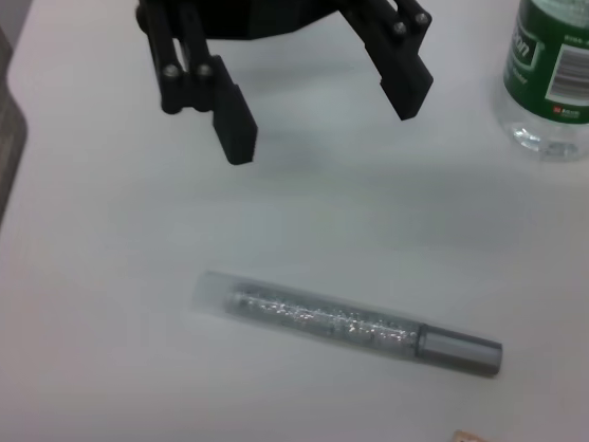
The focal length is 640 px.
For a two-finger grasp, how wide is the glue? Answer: 16mm
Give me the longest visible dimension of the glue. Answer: 131mm
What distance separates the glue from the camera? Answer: 260mm
